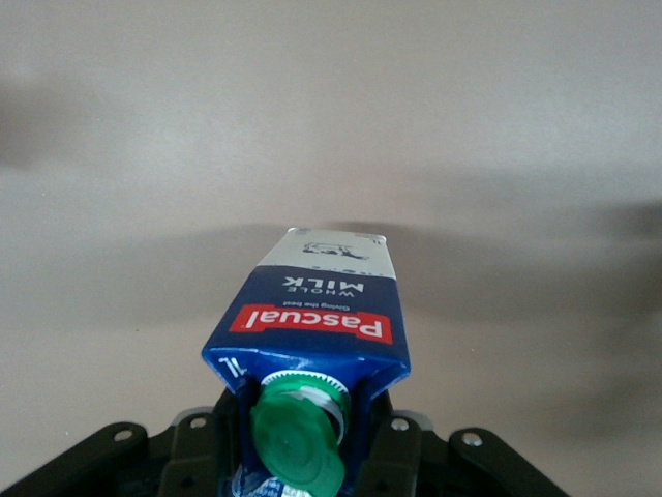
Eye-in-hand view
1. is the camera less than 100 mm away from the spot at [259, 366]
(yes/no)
no
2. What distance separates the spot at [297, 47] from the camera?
approx. 356 mm
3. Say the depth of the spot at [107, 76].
approx. 362 mm
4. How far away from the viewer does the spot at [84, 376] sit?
approx. 427 mm
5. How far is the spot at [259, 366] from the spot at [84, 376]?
approx. 393 mm
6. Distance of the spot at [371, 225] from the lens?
approx. 391 mm
